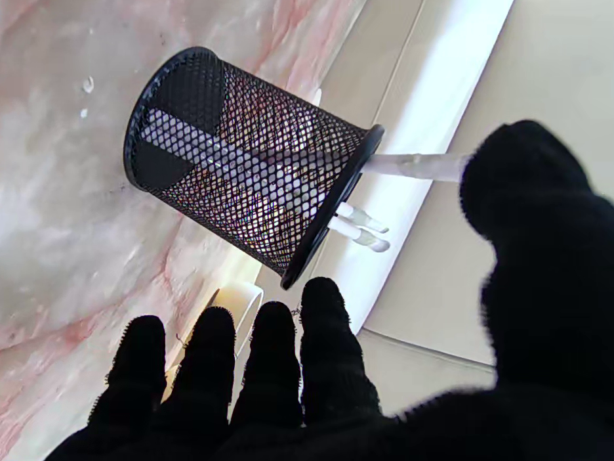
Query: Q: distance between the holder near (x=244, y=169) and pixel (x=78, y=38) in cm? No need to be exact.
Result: 7 centimeters.
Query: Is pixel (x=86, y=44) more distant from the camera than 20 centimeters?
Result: No.
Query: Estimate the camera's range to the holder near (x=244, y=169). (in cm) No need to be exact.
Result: 15 centimeters.
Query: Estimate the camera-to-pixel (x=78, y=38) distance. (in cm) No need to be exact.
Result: 11 centimeters.
